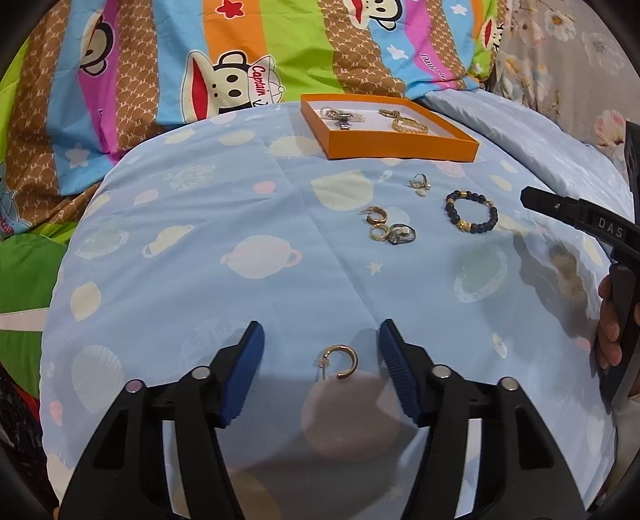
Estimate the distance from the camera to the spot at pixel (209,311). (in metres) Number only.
0.128
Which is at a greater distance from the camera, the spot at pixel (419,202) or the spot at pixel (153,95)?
spot at pixel (153,95)
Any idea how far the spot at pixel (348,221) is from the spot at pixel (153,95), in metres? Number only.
0.504
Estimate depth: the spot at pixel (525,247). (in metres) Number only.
0.169
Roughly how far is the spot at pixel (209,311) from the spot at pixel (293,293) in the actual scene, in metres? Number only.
0.050
